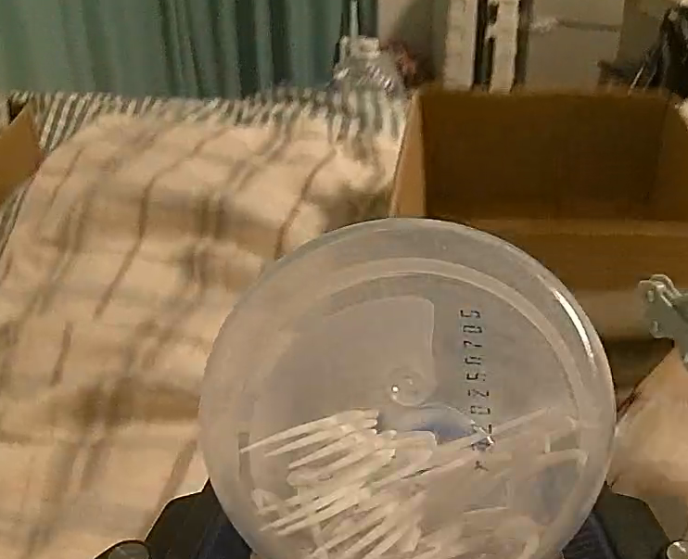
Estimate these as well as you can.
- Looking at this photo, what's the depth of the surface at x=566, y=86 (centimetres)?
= 205.4
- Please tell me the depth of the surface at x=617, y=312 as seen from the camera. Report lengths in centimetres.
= 31.9
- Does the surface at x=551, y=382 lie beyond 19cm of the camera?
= no
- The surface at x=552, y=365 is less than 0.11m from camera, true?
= yes
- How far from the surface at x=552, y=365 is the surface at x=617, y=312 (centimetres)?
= 27.4
